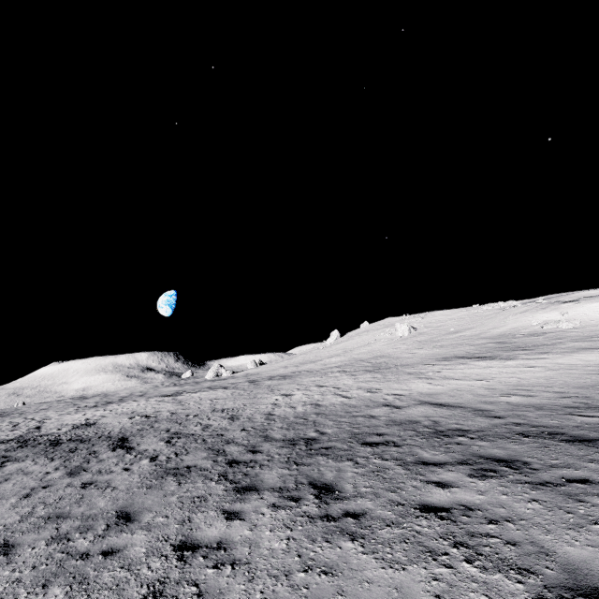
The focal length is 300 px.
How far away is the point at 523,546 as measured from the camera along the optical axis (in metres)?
3.94

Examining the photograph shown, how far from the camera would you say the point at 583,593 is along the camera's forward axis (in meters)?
3.13

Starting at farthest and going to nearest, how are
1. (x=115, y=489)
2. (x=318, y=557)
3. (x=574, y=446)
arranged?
1. (x=115, y=489)
2. (x=574, y=446)
3. (x=318, y=557)

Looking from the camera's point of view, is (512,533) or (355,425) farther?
(355,425)

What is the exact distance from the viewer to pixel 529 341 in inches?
1049

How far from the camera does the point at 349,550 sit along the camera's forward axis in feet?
14.0

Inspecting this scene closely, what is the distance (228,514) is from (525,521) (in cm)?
497

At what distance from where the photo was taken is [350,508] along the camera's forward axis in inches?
214

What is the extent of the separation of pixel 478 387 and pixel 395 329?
1653 inches

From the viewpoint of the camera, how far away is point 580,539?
155 inches

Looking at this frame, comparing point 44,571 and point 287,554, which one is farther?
point 44,571

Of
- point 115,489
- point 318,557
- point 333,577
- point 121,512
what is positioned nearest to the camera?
point 333,577

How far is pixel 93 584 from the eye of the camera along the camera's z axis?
421 cm

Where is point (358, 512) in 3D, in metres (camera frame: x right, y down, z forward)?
(1.05, 3.75, 5.27)

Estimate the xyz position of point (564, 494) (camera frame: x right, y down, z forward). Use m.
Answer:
(4.47, 3.29, 5.05)

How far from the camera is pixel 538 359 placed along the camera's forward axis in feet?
65.2

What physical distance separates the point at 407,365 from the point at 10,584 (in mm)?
26150

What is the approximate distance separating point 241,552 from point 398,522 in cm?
250

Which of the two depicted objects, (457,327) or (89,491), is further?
(457,327)

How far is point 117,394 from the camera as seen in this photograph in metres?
57.7

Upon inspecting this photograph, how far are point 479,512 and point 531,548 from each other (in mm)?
981

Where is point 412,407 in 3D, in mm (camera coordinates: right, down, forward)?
(5013, 4805, 13312)

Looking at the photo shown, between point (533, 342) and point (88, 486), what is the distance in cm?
3155
